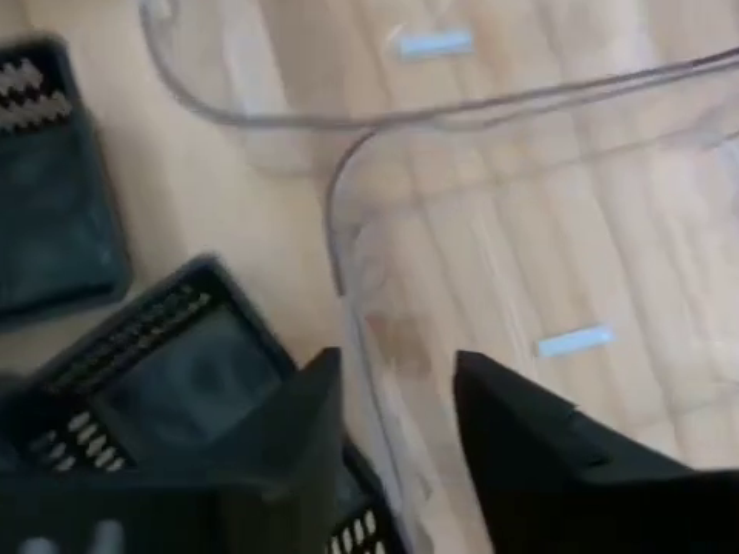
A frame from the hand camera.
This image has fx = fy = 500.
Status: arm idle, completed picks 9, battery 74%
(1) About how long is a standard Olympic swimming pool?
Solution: A standard Olympic swimming pool is 50 metres long.
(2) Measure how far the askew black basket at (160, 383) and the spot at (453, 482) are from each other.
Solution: 6.2 inches
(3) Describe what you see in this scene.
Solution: A blurry view looks down on a light wooden surface with clear plastic containers on the right. Dark baskets with slotted sides sit on the left, and two small light blue strips show up against the wood. Black gripper fingers reach in from the bottom.
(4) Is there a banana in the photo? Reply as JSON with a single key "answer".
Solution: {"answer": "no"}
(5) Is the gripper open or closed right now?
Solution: It is open.
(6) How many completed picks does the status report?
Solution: The status reports 9 completed picks.
